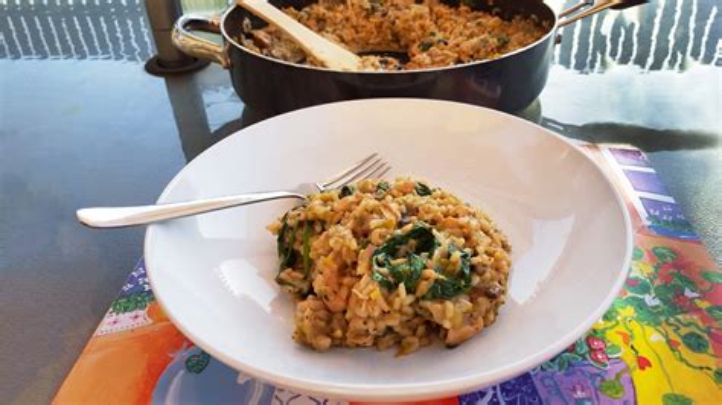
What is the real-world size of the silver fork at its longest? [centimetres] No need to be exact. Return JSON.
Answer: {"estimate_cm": 18}
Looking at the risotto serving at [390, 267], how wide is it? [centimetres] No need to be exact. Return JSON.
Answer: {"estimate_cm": 13}
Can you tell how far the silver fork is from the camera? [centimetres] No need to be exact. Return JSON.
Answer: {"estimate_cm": 56}
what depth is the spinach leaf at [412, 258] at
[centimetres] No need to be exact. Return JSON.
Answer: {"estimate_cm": 50}
